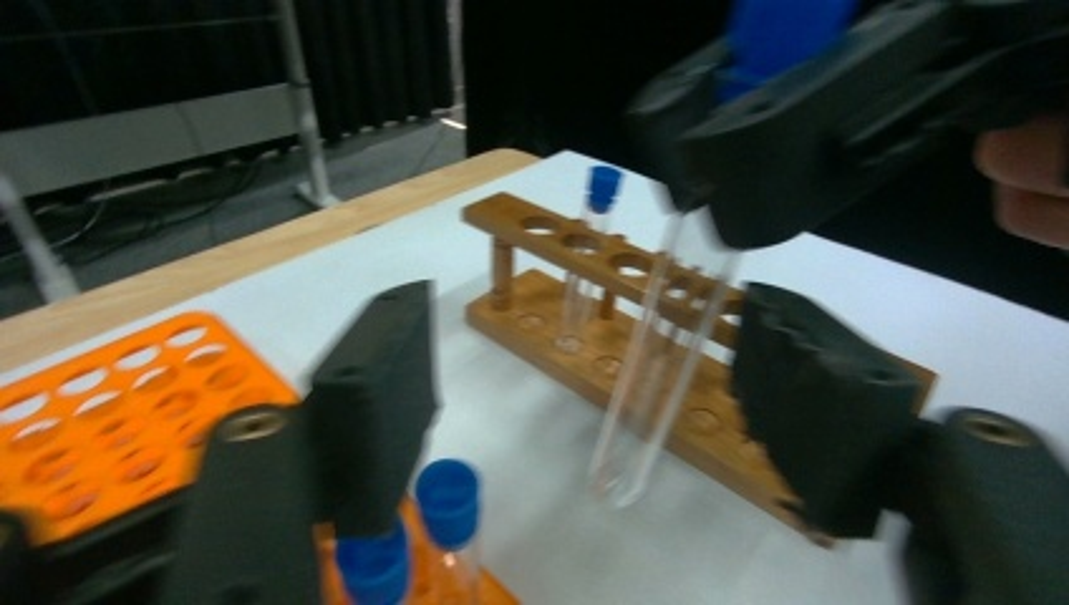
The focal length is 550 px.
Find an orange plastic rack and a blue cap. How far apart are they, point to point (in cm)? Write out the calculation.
Orange plastic rack: pixel (109, 417), depth ≈ 23.1 cm
Blue cap: pixel (447, 485), depth ≈ 13.1 cm
Offset across the image ≈ 16.0 cm
Depth offset = 23.1 - 13.1 = 10.0 cm
Total distance = sqrt(offset across the image^2 + depth offset^2) = sqrt(16.0^2 + 10.0^2) = 18.9 cm
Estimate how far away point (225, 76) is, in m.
1.859
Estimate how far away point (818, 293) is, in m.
0.410
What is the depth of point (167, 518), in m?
0.063
